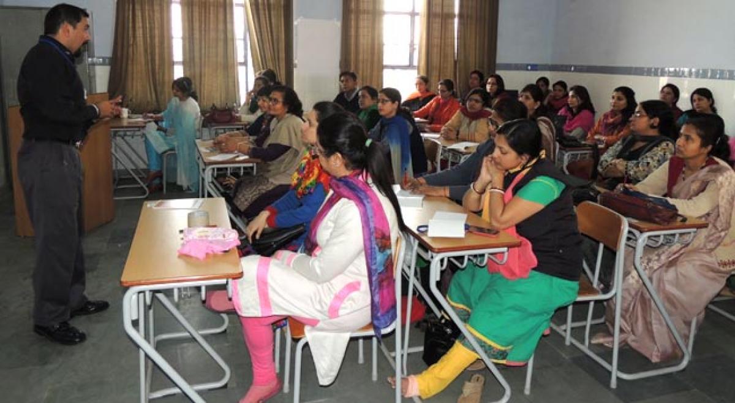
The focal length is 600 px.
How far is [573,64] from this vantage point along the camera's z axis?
831 cm

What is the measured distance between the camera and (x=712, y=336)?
3381mm

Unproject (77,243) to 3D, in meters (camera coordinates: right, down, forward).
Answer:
(-1.50, 0.22, 3.11)

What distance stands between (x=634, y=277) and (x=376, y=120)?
2.93 metres

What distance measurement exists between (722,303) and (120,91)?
6.55 metres

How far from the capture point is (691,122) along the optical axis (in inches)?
122

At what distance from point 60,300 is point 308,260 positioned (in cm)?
161

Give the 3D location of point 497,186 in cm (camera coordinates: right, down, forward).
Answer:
(56, -7, 259)

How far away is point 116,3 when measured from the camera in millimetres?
7059

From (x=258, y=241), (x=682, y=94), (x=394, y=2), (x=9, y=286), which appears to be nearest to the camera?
(x=258, y=241)

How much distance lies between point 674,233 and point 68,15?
3.05 metres

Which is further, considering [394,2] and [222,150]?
[394,2]

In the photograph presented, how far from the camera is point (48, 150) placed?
290cm

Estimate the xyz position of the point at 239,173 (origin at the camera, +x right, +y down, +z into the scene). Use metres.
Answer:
(-1.15, -0.25, 5.38)

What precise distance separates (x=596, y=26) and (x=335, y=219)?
22.4 ft

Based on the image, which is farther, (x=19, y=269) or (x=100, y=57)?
(x=100, y=57)

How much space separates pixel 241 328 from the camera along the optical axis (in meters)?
3.30

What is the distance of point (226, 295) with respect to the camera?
2490 mm

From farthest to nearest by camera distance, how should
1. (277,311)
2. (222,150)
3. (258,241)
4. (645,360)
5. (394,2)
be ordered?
(394,2) > (222,150) > (645,360) > (258,241) > (277,311)

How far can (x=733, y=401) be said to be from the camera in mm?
2701

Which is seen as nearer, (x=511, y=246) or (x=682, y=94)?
(x=511, y=246)

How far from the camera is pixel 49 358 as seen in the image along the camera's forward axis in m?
2.90

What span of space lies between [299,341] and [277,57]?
5984 millimetres
